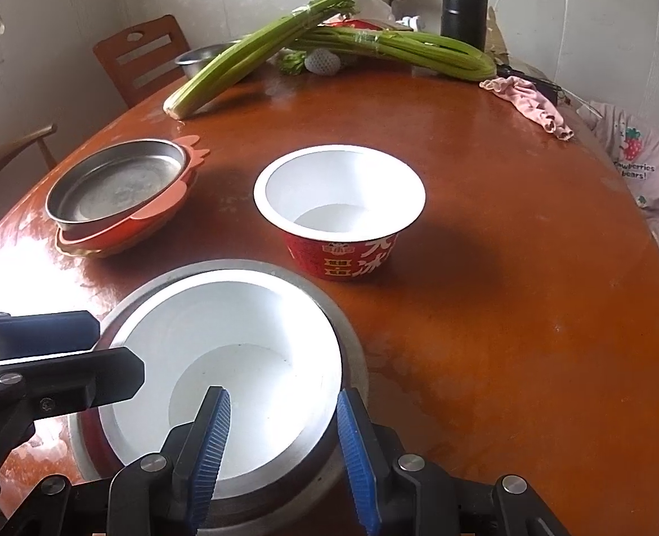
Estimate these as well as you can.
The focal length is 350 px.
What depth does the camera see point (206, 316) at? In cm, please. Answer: The camera is 16.5 centimetres from point (206, 316).
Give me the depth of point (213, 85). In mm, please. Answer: Looks like 442 millimetres.
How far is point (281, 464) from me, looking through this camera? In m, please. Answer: Roughly 0.107 metres from the viewpoint.
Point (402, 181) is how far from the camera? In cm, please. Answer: That's 23.5 centimetres.
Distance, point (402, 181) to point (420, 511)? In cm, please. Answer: Looks like 21.0 centimetres.
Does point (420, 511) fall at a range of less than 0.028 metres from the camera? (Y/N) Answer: N
